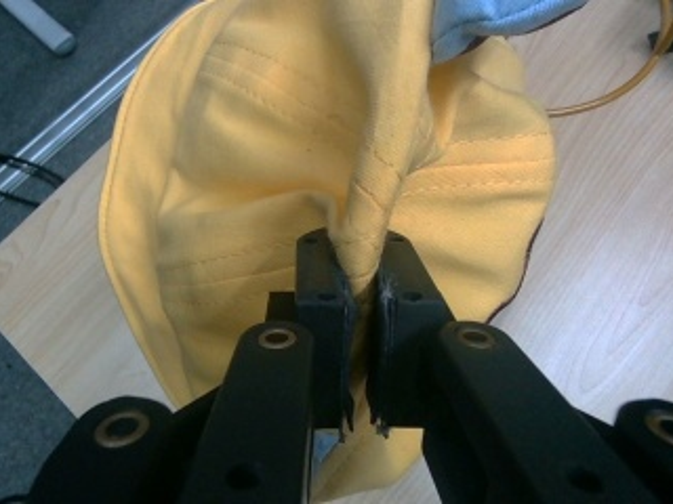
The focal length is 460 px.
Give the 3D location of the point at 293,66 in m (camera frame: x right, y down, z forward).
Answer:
(-0.013, -0.055, 0.133)

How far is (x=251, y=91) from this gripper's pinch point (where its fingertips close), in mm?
69

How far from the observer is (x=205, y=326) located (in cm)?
14.5

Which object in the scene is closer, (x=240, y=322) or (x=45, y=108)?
(x=240, y=322)

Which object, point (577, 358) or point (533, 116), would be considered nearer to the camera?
point (533, 116)

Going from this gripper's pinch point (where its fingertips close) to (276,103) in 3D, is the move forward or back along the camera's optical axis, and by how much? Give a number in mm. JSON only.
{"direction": "forward", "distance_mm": 23}

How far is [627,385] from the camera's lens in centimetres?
36.5

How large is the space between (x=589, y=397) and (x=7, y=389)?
3.637 feet

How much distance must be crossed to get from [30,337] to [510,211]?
41.5 centimetres

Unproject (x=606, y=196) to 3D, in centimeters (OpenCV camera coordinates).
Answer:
(23.6, -4.9, 41.5)

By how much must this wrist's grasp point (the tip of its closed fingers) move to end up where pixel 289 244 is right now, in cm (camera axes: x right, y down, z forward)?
(-1.6, -1.0, 1.7)

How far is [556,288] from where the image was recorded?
0.389 meters

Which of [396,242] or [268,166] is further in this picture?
[268,166]

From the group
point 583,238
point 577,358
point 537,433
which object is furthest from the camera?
point 583,238

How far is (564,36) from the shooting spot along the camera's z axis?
470 millimetres

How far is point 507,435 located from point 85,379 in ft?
1.335

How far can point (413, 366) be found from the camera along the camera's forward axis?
84 millimetres

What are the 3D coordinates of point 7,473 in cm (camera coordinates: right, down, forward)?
(-68.6, 46.3, 90.0)

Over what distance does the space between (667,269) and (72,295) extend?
51.3cm

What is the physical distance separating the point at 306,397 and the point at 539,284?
37.2 cm

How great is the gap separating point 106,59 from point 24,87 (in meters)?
0.237

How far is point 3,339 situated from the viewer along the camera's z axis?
3.239ft

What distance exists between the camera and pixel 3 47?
4.047 ft

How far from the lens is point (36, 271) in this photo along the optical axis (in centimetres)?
40.5

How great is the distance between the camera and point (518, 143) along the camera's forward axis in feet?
0.458

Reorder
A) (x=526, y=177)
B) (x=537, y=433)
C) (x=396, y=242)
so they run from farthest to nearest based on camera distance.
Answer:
(x=526, y=177)
(x=396, y=242)
(x=537, y=433)

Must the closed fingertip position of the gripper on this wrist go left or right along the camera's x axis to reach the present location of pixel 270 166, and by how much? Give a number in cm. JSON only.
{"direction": "left", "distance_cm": 2.3}
